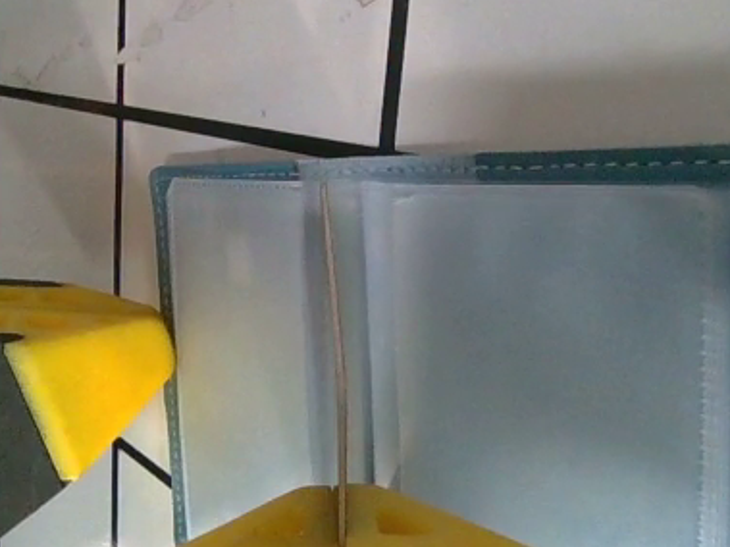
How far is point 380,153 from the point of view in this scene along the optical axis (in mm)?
143

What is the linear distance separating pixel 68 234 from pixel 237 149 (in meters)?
0.094

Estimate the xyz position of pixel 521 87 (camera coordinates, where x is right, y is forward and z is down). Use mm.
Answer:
(25, 121, -29)

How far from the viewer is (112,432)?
0.560ft

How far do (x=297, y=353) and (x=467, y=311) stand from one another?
44 millimetres

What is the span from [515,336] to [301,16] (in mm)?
79

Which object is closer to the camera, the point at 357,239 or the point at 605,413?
the point at 605,413

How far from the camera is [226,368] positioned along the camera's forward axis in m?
0.171

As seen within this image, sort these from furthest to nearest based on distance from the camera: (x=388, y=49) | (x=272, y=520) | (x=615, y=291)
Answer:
(x=388, y=49) > (x=615, y=291) > (x=272, y=520)

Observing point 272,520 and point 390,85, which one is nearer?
point 272,520

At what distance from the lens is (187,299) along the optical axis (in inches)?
7.08

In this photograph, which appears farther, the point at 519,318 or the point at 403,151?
the point at 403,151

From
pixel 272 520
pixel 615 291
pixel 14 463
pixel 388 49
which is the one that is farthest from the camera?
pixel 14 463

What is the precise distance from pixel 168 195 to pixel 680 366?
0.122 m

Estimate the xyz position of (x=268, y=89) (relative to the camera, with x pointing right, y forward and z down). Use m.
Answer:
(-0.021, 0.162, -0.040)

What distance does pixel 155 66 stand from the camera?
192 millimetres

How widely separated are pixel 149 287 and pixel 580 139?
5.19 inches

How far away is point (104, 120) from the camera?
213 mm

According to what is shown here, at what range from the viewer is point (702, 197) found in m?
0.099

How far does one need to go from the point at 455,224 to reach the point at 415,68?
0.031m

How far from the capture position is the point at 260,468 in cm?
16.7

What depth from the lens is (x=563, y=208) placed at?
0.111m

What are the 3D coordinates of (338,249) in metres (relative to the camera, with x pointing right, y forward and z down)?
(-0.005, 0.142, -0.005)
